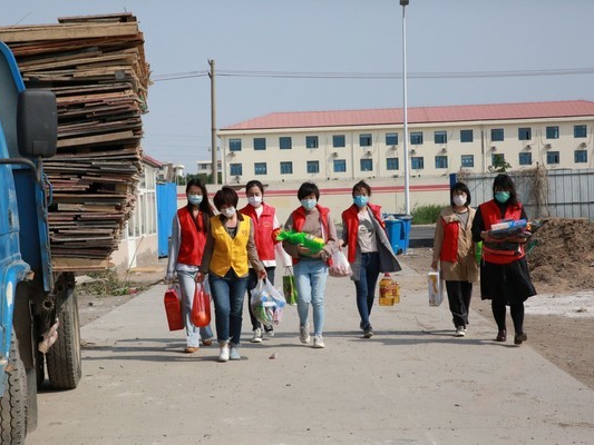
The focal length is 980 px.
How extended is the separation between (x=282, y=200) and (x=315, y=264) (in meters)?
52.1

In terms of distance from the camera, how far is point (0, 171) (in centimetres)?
588

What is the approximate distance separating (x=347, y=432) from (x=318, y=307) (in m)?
4.24

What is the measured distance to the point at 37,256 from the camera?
7.01 meters

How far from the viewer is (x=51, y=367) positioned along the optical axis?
8552mm

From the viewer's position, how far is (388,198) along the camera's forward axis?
6555cm

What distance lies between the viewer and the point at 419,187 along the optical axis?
66.1m

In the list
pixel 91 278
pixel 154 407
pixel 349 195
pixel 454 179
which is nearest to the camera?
pixel 154 407

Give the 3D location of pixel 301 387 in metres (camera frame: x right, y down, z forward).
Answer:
(0.04, 1.45, 8.63)

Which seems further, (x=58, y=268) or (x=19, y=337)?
(x=58, y=268)

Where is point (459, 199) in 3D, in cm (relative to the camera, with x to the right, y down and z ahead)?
(196, -27, 1185)

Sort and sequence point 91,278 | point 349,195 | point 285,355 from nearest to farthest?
point 285,355 → point 91,278 → point 349,195

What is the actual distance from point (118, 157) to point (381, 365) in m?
3.43

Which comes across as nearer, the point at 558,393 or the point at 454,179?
the point at 558,393

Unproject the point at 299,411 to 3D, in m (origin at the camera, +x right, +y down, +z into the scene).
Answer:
(0.02, 1.47, 7.66)

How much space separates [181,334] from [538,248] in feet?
36.3

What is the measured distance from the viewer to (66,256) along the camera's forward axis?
801 centimetres

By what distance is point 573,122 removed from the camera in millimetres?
80069

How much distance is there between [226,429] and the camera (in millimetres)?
7055

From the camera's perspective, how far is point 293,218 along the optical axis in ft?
37.6

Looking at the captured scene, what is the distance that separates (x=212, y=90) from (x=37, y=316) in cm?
3354

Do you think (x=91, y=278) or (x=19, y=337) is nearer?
(x=19, y=337)

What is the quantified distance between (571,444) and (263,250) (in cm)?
577
